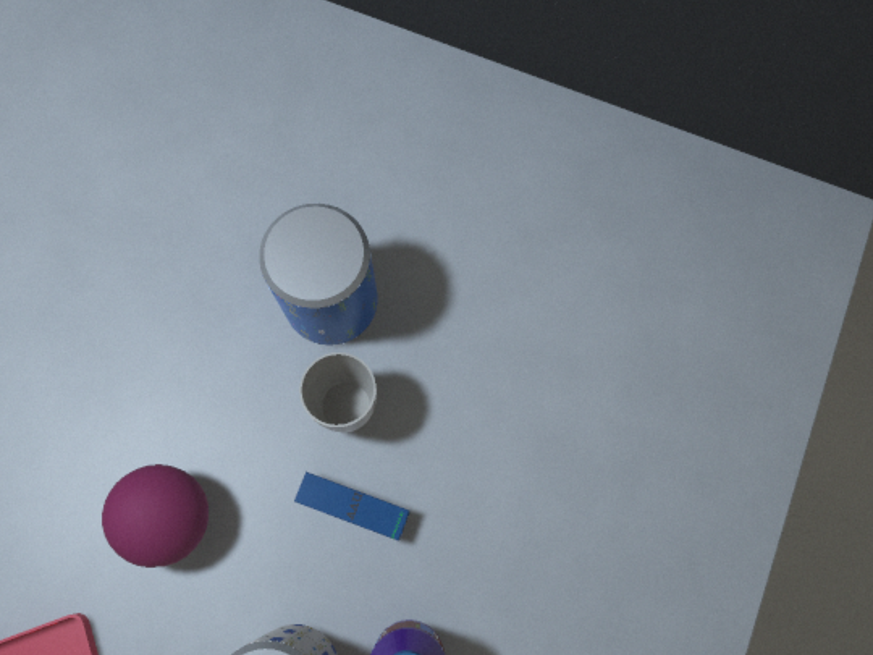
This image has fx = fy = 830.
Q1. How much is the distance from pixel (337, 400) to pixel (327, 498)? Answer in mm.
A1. 79

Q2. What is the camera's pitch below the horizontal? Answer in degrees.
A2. 75

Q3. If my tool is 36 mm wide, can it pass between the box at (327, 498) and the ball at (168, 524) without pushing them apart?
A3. Yes.

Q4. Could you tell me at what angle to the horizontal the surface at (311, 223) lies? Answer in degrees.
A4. 0

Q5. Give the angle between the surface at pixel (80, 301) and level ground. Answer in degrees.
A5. 0

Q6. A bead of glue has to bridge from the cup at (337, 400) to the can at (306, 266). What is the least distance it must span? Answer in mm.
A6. 22

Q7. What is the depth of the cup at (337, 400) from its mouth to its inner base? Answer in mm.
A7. 67

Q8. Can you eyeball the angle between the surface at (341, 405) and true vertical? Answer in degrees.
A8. 90

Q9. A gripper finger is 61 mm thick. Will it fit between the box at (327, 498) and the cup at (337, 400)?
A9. No.

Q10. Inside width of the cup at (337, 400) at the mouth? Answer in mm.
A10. 49

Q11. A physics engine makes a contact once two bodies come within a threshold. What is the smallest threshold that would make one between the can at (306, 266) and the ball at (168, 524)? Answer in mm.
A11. 131

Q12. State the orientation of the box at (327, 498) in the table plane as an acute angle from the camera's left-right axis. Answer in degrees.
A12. 20

